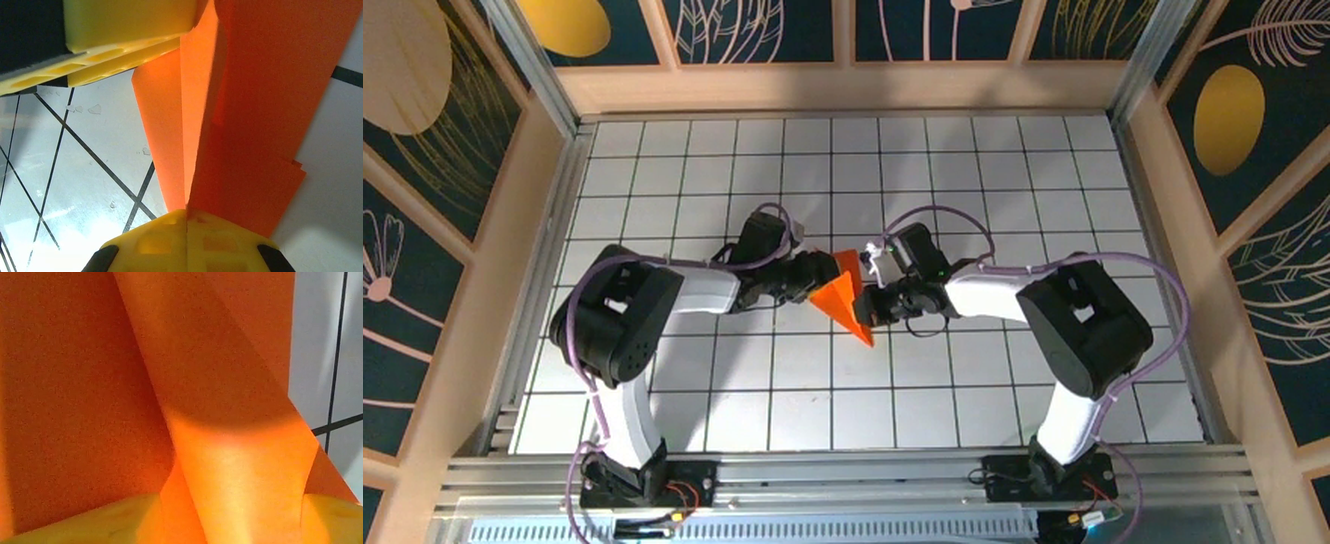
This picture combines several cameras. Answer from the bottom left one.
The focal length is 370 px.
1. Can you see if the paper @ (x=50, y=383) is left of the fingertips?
yep
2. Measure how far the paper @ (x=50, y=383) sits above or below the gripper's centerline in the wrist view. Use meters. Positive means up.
0.038
